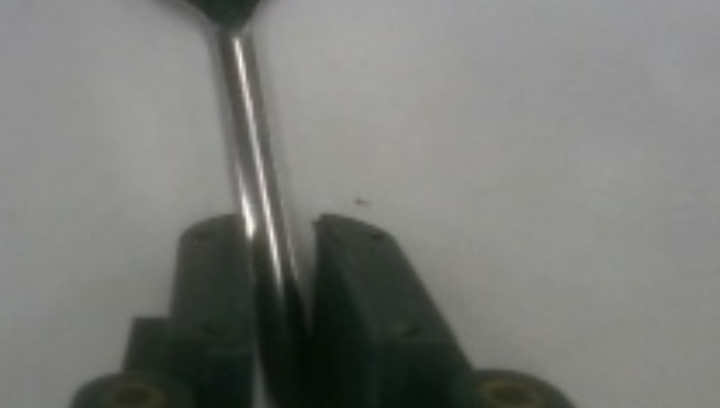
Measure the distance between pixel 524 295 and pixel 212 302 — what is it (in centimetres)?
5.7

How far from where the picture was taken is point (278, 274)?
9.5 centimetres

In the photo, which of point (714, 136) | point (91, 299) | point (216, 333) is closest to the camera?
point (216, 333)

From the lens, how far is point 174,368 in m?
0.068

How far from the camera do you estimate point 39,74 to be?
11.4 cm

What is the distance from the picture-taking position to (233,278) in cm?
8.0

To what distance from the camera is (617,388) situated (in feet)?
0.381

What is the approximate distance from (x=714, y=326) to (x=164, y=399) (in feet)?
0.290

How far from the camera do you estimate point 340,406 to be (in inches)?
3.17

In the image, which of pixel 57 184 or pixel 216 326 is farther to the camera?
pixel 57 184

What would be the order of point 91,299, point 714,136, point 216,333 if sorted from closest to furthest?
point 216,333, point 91,299, point 714,136

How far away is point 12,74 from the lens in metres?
0.113

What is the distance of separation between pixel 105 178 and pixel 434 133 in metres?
0.051

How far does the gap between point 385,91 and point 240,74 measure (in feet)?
0.075

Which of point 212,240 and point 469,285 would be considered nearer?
point 212,240

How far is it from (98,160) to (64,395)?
3.6 centimetres

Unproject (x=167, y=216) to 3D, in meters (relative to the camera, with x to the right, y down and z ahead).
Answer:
(-0.029, 0.002, 0.112)

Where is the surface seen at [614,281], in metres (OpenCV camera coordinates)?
(0.037, 0.012, 0.120)

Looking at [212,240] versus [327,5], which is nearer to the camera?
[212,240]

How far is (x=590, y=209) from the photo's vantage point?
4.80 inches

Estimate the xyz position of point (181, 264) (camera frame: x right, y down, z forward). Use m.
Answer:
(-0.020, 0.007, 0.083)

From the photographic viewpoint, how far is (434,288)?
115 millimetres
